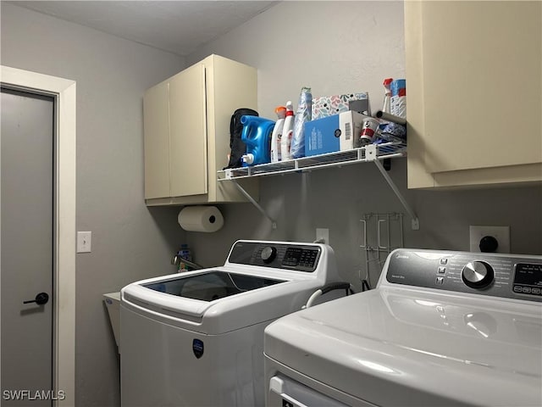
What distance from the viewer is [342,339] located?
2.49ft

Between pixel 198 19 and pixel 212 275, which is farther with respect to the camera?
pixel 198 19

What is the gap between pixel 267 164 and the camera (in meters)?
1.66

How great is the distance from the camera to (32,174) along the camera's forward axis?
7.00ft

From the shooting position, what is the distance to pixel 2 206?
203 cm

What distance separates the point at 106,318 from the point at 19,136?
1227mm

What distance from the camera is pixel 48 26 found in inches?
83.9

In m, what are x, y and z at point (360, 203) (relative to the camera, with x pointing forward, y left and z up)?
(1.63, -0.41, 0.00)

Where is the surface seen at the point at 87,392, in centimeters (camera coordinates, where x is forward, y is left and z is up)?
(221, 114, -117)

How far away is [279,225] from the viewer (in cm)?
198

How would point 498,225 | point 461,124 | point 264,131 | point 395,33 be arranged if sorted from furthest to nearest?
point 264,131 → point 395,33 → point 498,225 → point 461,124

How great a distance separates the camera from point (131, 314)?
1321 mm

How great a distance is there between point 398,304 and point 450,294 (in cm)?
16

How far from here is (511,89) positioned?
91 centimetres

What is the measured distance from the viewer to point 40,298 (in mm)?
2117

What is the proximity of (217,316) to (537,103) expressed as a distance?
1.00 meters

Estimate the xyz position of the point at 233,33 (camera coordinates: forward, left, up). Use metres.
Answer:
(2.33, 0.25, 1.11)

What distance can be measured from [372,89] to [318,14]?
55 cm

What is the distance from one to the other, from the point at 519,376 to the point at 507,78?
717 mm

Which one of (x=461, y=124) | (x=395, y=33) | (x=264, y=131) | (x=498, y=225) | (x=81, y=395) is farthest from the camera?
(x=81, y=395)

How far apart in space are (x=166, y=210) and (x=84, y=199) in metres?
0.56

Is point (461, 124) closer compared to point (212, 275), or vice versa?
point (461, 124)

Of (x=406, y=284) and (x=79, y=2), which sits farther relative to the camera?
(x=79, y=2)
